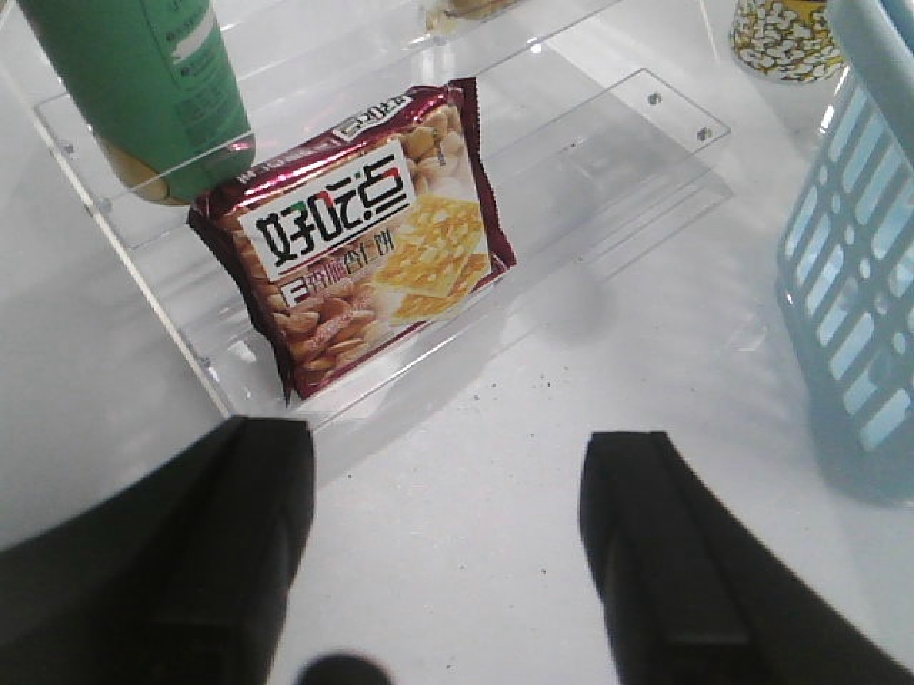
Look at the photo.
To get the popcorn cup at (781, 39) sharp after focusing on the green bottle at (144, 67), would the focus have to move farther out?

Yes

A person stands opposite the camera, facing it. Is 'reach right from the green bottle at (144, 67)' the right advice for getting the popcorn cup at (781, 39)?

No

Imagine wiping the image blank with a sideways stroke beginning at the left border. Does the popcorn cup at (781, 39) vanish ahead of the centre point?

No

If someone said the green bottle at (144, 67) is to the right of the maroon-edged cracker packet at (357, 239) in this photo, would they be wrong?

Yes

First claim: the maroon-edged cracker packet at (357, 239) is not nearer the camera than the popcorn cup at (781, 39). Second claim: the popcorn cup at (781, 39) is not nearer the camera than the maroon-edged cracker packet at (357, 239). Which is mistaken, the second claim or the first claim?

The first claim

